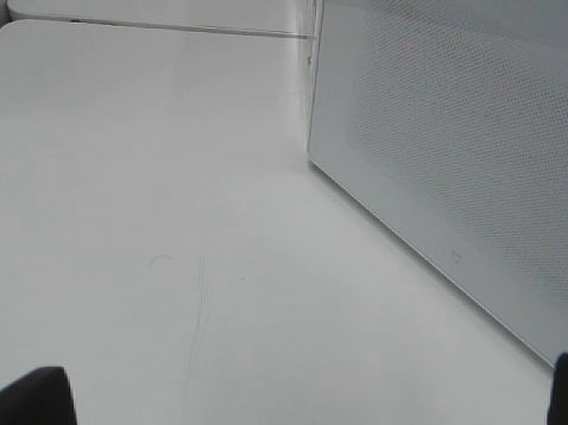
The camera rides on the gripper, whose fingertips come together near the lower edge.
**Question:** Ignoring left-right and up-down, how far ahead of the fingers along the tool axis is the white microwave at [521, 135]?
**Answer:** about 25.8 cm

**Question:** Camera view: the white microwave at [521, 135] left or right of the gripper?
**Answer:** right

